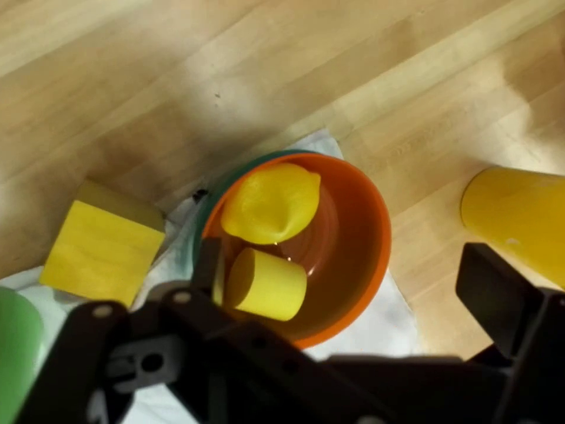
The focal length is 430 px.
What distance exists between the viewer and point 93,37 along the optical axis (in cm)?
24.8

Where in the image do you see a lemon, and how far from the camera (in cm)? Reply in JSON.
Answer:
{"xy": [275, 203], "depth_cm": 24.4}

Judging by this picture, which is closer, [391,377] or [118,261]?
[391,377]

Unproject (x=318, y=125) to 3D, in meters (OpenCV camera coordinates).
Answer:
(0.025, -0.062, 0.307)

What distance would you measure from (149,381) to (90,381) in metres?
0.03

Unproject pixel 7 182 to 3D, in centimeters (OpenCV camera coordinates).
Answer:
(-16.5, -1.8, 25.3)

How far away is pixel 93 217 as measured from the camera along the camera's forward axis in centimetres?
22.6

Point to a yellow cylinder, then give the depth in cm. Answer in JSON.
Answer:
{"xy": [271, 285], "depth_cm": 26.0}

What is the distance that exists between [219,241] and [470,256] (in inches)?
3.50

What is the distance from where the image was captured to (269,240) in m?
0.25

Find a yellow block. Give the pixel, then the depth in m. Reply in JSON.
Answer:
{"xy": [103, 253], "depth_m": 0.232}

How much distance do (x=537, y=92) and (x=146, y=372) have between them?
37.4 cm

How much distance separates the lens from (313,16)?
286 millimetres

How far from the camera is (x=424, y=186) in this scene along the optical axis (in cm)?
34.8

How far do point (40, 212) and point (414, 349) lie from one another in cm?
31.4

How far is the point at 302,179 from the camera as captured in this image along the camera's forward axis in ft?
0.82

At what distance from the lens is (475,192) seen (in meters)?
0.35

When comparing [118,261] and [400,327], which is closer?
[118,261]

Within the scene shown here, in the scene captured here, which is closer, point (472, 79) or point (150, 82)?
point (150, 82)

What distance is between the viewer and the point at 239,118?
0.29 metres

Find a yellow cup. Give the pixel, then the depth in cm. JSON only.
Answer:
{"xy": [541, 217], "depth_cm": 29.4}

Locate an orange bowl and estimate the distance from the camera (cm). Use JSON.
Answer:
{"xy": [359, 253], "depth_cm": 29.9}
